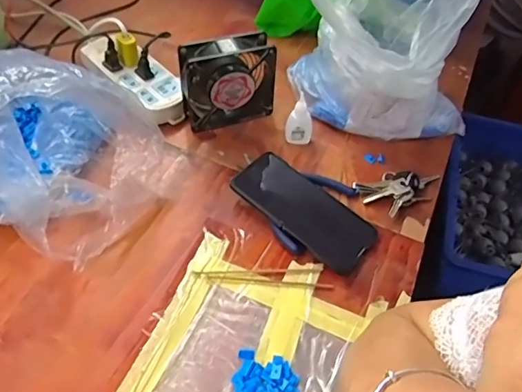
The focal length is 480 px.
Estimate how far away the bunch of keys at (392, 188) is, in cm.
62.0
